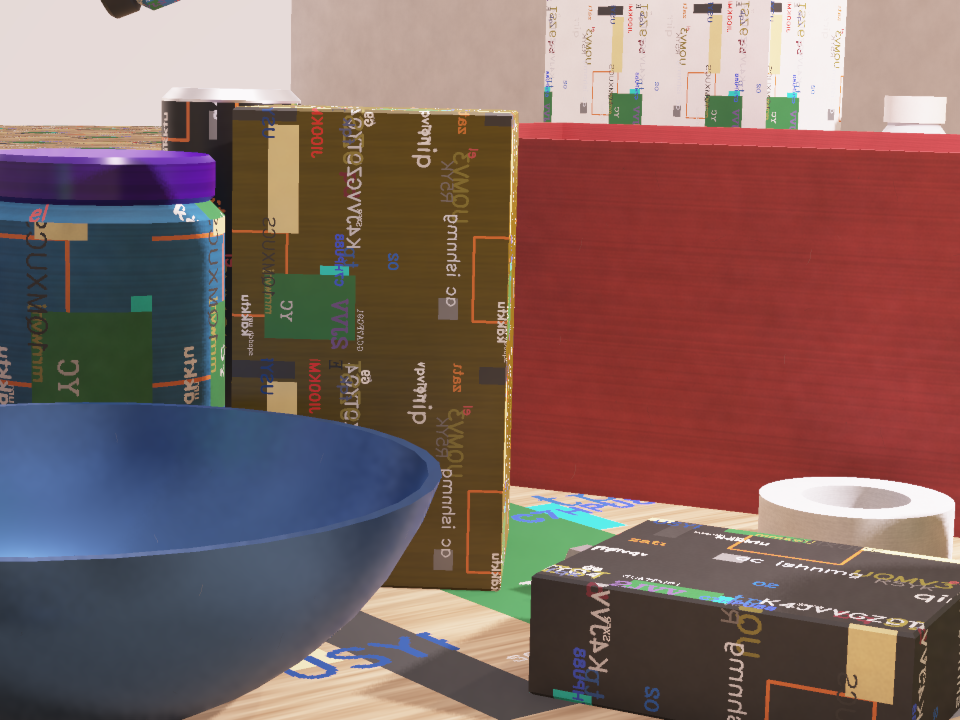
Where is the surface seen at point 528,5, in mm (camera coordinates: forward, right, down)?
(4894, 127, -930)

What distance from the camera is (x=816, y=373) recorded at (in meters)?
0.598

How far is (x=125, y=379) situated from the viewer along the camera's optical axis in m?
0.581

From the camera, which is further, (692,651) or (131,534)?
(131,534)

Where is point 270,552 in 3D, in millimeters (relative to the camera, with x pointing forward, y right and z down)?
(356, -40, 37)

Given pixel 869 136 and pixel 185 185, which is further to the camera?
pixel 869 136

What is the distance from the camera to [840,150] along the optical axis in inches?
23.08

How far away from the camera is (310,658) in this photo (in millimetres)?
448

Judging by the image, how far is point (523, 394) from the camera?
0.642 metres

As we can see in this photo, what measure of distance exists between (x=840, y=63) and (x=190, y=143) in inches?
15.81

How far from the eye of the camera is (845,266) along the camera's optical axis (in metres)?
0.590

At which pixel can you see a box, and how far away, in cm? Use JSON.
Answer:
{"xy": [387, 299], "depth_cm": 50.1}

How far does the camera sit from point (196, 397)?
59.9cm

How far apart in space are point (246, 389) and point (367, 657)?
92 mm

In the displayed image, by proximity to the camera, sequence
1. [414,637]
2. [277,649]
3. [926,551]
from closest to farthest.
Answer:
[277,649], [414,637], [926,551]

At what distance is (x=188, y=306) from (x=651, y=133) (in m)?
0.385

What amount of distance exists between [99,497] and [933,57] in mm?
3593

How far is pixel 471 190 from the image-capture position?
1.625ft
